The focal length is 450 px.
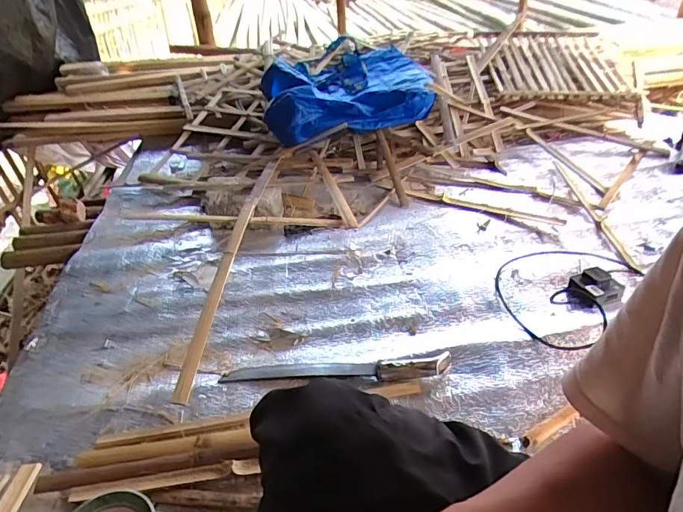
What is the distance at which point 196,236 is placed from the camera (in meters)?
1.160

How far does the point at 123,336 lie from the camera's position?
0.888m

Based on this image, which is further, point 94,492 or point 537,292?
point 537,292

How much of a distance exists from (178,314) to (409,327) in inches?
18.68

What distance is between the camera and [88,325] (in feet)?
2.989

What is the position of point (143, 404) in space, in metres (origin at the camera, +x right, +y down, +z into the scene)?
(-0.335, 0.253, 0.759)

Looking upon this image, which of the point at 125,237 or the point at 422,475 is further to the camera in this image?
the point at 125,237

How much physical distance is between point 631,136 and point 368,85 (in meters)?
0.883

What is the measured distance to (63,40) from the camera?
6.230ft

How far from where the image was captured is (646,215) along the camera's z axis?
3.686ft

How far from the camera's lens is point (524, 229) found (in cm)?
109.7

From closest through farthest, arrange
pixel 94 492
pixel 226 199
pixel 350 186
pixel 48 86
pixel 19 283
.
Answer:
1. pixel 94 492
2. pixel 226 199
3. pixel 350 186
4. pixel 19 283
5. pixel 48 86

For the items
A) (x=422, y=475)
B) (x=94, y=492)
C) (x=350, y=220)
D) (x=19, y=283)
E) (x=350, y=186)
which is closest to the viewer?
(x=422, y=475)

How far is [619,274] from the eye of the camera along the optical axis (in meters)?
0.913

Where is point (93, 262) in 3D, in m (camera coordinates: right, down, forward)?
(-0.601, 0.015, 1.084)

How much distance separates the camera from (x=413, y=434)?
1.589ft

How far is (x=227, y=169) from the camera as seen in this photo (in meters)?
1.455

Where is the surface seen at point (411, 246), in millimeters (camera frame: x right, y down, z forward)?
(168, -22, 1078)

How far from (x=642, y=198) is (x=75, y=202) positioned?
1.559 metres

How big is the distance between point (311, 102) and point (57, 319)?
0.837 m

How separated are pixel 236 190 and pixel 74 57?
1.395 metres

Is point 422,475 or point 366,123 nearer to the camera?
point 422,475

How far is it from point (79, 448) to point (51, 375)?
0.193 meters
